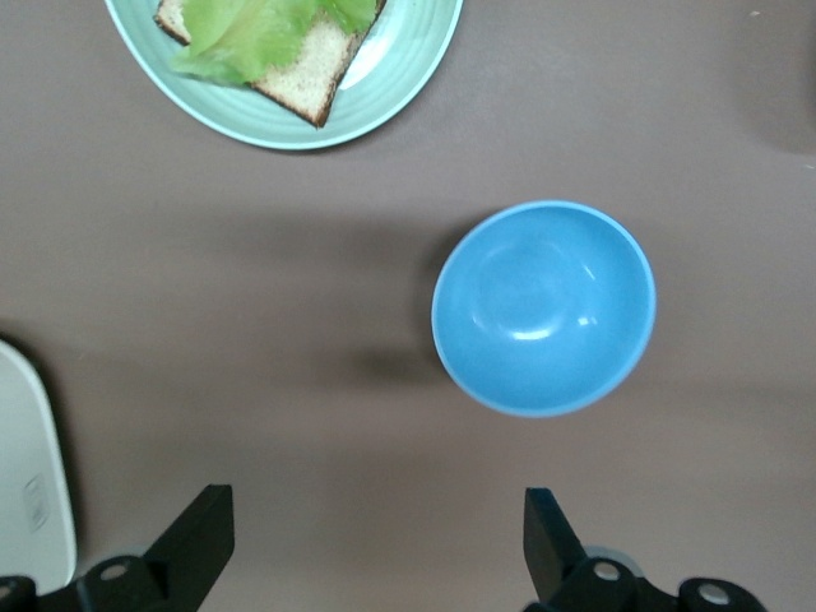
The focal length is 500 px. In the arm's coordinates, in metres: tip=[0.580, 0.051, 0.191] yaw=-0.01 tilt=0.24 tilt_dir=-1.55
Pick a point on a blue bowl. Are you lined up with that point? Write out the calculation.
Blue bowl: pixel (545, 296)
Where the gripper would land: (394, 310)
Error right in the image ~ 0.103 m
Error up in the image ~ 0.010 m
Image right, in the arm's axes = (cos(yaw), sin(yaw)) = (cos(-0.01), sin(-0.01)) = (1.000, -0.010)
Image up, in the arm's axes = (-sin(yaw), cos(yaw)) = (0.010, 1.000)
Move = error right * image right + error up * image up = 0.103 * (1.000, -0.010) + 0.010 * (0.010, 1.000) = (0.103, 0.009) m
Target = tip + move = (0.580, 0.051) + (0.103, 0.009) = (0.683, 0.060) m
Distance to move = sqrt(0.103**2 + 0.009**2) = 0.103 m
Lined up (within 0.02 m)? 0.103 >= 0.02, so no
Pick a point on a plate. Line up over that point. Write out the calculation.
Plate: pixel (400, 54)
Where the gripper would land: (394, 310)
Error right in the image ~ 0.009 m
Error up in the image ~ 0.162 m
Image right, in the arm's axes = (cos(yaw), sin(yaw)) = (cos(-0.01), sin(-0.01)) = (1.000, -0.010)
Image up, in the arm's axes = (-sin(yaw), cos(yaw)) = (0.010, 1.000)
Move = error right * image right + error up * image up = 0.009 * (1.000, -0.010) + 0.162 * (0.010, 1.000) = (0.011, 0.162) m
Target = tip + move = (0.580, 0.051) + (0.011, 0.162) = (0.591, 0.213) m
Distance to move = sqrt(0.011**2 + 0.162**2) = 0.162 m
Lined up before moving (within 0.02 m)? 0.162 >= 0.02, so no
